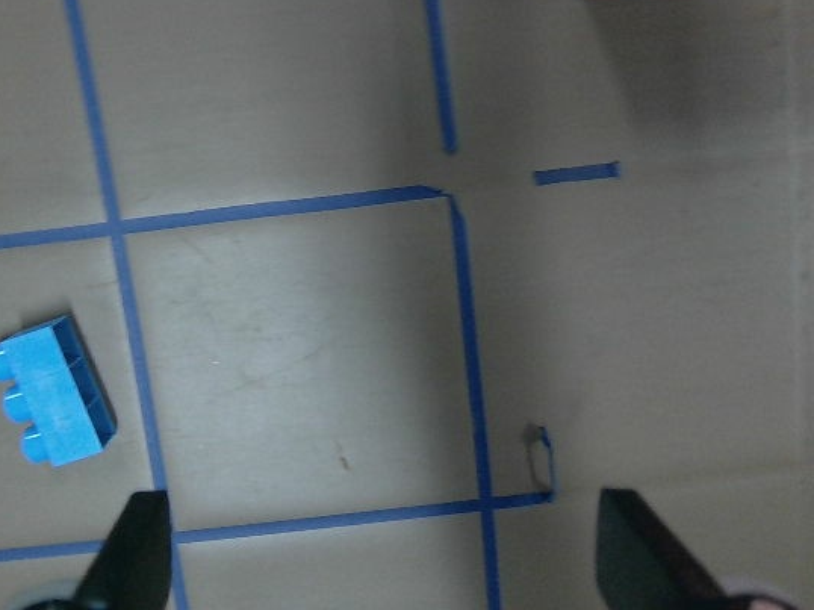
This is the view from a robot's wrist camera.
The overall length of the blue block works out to 96 millimetres.
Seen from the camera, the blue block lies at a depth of 480 millimetres.
